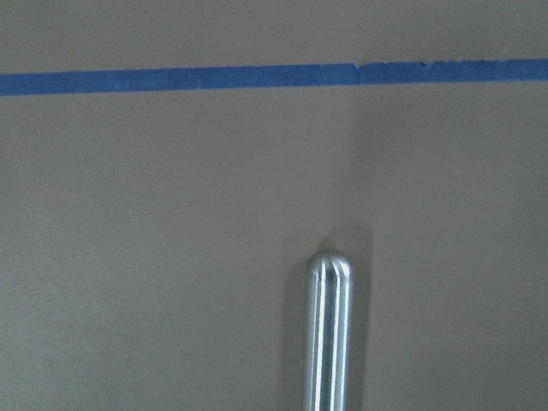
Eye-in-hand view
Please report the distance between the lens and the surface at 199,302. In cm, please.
Approximately 22.2 centimeters
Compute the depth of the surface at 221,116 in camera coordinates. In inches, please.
Approximately 7.6 inches
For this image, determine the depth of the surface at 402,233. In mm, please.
Approximately 210 millimeters
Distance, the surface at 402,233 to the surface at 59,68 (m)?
Approximately 0.187 meters
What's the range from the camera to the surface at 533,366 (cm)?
Approximately 23.5 centimeters
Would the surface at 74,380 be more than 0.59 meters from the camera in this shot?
No
